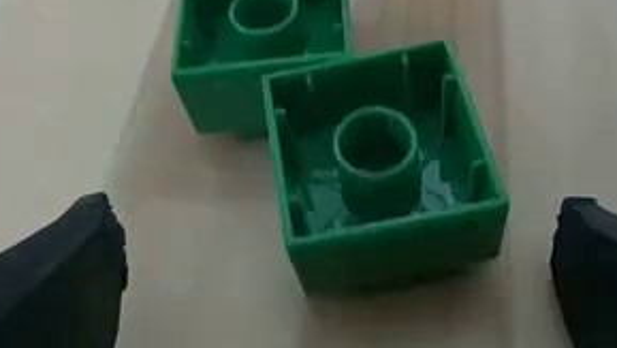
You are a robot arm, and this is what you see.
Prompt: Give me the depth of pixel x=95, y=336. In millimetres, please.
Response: It's 92 millimetres away.

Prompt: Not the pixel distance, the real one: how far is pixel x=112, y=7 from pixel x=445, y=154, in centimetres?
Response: I get 9.2 centimetres.

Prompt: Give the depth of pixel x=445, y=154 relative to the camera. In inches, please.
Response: About 4.4 inches.

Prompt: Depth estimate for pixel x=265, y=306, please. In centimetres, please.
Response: Somewhere near 12.0 centimetres.

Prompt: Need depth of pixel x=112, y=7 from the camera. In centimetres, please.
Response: Its depth is about 16.2 centimetres.

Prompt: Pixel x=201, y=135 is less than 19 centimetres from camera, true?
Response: yes

